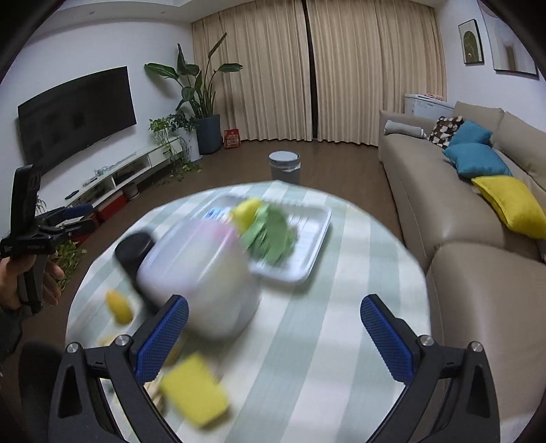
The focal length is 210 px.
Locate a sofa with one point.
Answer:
(478, 218)

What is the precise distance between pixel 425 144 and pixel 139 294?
69.77 inches

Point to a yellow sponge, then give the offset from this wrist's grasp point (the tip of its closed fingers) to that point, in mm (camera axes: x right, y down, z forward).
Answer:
(195,392), offset (-76, 114, 20)

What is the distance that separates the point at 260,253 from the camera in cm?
32.1

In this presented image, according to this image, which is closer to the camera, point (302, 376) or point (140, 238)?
point (302, 376)

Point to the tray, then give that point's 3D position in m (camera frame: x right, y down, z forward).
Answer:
[307, 239], at (0.060, 0.005, 0.366)

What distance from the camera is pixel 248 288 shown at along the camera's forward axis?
0.236m

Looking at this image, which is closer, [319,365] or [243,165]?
[319,365]

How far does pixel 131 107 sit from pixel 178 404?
8.216 ft

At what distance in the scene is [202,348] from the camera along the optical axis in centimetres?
22.3

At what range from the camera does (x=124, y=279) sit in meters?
0.325

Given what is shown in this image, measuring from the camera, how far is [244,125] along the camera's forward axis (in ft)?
9.003

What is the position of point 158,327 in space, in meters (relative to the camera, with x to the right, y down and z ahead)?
(-0.050, 0.040, 0.075)

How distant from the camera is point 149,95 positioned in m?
1.728

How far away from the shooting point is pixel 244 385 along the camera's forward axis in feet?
0.608

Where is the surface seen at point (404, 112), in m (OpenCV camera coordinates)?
(1.616, -1.531, 1.863)

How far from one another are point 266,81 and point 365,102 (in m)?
1.317

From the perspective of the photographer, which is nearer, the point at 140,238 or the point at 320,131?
the point at 140,238

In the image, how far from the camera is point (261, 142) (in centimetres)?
274.2

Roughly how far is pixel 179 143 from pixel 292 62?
5.733 ft
